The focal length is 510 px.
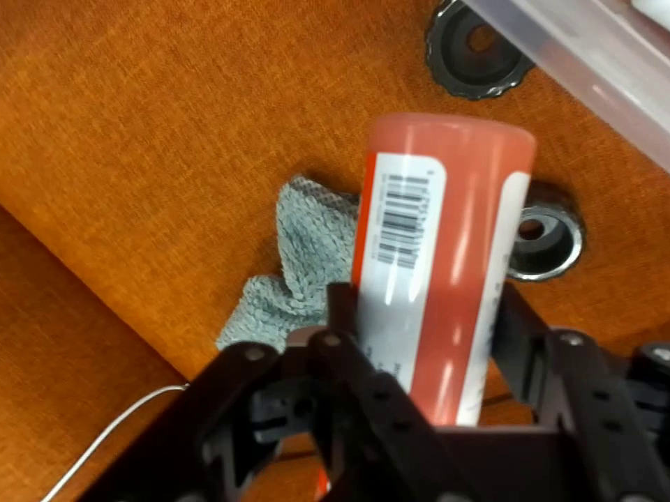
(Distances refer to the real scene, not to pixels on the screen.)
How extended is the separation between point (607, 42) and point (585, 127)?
4.66 inches

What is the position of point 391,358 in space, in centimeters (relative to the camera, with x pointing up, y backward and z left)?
(-3.1, -14.8, -1.6)

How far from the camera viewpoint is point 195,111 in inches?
14.42

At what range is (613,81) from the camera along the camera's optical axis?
18.8cm

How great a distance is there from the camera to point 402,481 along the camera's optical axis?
0.073m

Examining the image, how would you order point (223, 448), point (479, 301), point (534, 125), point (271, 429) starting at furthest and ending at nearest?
1. point (534, 125)
2. point (479, 301)
3. point (271, 429)
4. point (223, 448)

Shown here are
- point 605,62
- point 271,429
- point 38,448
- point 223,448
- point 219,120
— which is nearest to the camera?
point 223,448

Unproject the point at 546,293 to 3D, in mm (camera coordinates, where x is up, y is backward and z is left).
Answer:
(-32, -390, -161)

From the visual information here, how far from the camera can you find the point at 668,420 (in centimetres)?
11.6

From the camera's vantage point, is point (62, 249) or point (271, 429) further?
point (62, 249)

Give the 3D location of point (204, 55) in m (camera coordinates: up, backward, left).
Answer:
(0.132, -0.344, 0.088)

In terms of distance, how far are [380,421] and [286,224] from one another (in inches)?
10.99

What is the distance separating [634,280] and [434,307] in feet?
0.966

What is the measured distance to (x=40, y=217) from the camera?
0.444m

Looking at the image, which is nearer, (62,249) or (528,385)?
(528,385)

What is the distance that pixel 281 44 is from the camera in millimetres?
333

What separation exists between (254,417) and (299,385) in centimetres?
1.2

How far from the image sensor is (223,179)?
1.285ft

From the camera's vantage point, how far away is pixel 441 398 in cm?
14.8

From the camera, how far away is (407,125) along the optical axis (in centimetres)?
14.0

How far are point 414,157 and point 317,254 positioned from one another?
8.57 inches

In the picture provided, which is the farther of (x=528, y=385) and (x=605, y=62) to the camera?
(x=605, y=62)

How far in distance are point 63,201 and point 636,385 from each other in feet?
1.432
